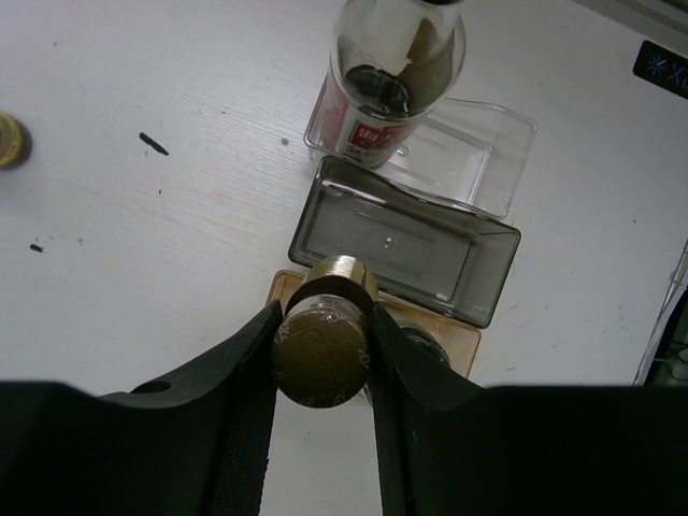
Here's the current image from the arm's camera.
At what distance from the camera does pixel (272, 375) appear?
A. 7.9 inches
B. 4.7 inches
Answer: B. 4.7 inches
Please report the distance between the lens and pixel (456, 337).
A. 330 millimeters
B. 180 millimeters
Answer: A. 330 millimeters
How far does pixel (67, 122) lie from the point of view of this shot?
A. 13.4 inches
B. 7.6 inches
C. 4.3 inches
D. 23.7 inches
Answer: A. 13.4 inches
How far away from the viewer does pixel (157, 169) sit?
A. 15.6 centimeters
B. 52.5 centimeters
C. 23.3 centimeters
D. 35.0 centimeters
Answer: D. 35.0 centimeters
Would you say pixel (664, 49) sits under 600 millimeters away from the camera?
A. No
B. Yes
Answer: B. Yes
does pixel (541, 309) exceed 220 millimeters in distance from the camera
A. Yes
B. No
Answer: A. Yes
